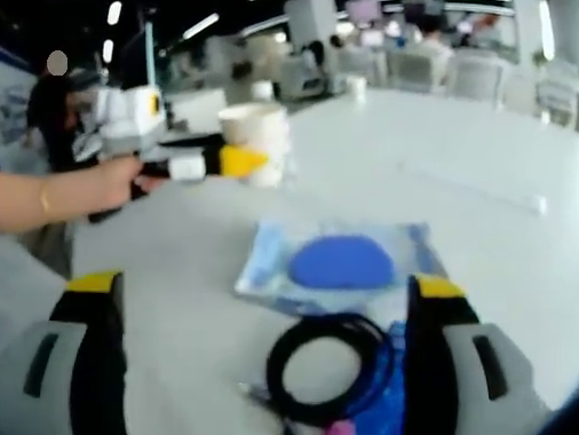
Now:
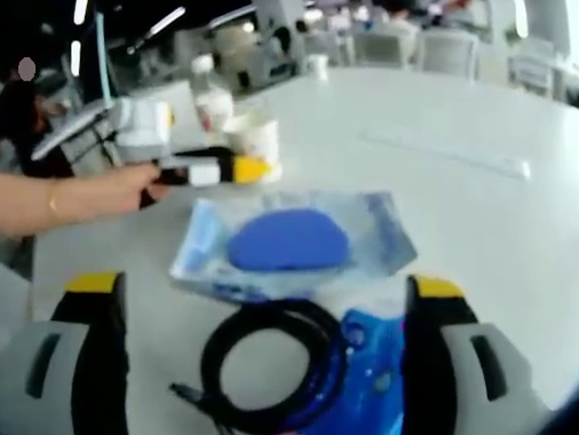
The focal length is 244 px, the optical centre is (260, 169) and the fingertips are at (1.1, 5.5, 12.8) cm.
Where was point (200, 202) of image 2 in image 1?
[261, 224]
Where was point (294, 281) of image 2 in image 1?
[348, 297]
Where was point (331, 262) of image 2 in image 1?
[378, 282]
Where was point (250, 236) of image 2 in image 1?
[308, 257]
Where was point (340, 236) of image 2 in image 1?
[386, 260]
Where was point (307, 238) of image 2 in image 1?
[358, 261]
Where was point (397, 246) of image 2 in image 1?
[433, 271]
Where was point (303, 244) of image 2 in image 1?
[356, 266]
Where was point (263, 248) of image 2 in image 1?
[321, 269]
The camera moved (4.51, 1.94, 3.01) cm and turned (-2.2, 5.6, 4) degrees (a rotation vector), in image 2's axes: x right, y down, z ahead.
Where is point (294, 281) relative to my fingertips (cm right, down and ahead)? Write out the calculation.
Match in image 1: (348, 297)
Lens distortion: too large to triangulate
Depth by eye ~ 18.1 cm
Right of the camera ~ 2.8 cm
Down from the camera ~ 9.0 cm
Offset = (right, down, depth) - fingertips = (2.8, 9.0, 18.1) - (1.1, 5.5, 12.8) = (1.7, 3.5, 5.3) cm
Between the fingers? no
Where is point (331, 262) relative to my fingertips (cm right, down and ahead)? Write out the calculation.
Match in image 1: (378, 282)
Lens distortion: too large to triangulate
Depth by eye ~ 18.3 cm
Right of the camera ~ 5.8 cm
Down from the camera ~ 7.6 cm
Offset = (right, down, depth) - fingertips = (5.8, 7.6, 18.3) - (1.1, 5.5, 12.8) = (4.7, 2.1, 5.5) cm
Between the fingers? no
